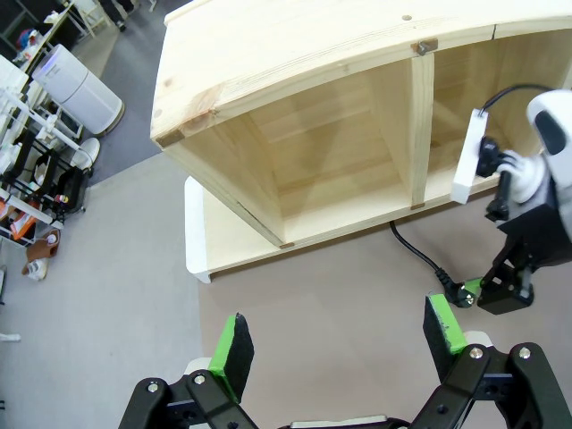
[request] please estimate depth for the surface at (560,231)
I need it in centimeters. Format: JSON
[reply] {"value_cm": 17.7}
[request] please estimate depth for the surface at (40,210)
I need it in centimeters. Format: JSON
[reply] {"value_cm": 168.4}
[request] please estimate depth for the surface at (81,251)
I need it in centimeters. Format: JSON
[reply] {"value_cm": 165.4}
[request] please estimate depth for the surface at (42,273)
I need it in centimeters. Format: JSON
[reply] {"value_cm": 169.6}
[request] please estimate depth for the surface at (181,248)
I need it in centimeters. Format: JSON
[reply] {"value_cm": 142.2}
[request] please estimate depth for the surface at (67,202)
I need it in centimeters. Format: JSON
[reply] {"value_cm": 165.6}
